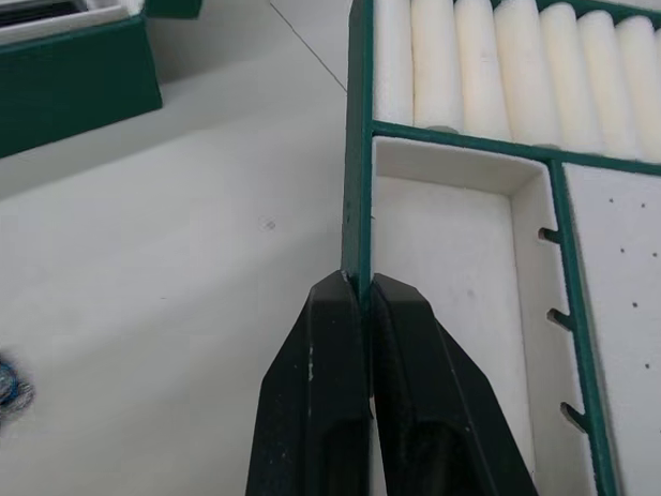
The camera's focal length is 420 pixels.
Which is the closer of the two, the spot at pixel (x=641, y=46) or the spot at pixel (x=146, y=365)? -> The spot at pixel (x=641, y=46)
what is distance of the spot at pixel (x=579, y=432) to the camera -> About 3.7 in
Which is nearer to us in this shot, the spot at pixel (x=598, y=95) or the spot at pixel (x=611, y=376)? -> The spot at pixel (x=611, y=376)
If I'm looking through this camera, how far away is the spot at pixel (x=418, y=180)? -> About 5.1 in
What is the distance between the camera and the spot at pixel (x=427, y=360)? -> About 2.6 in
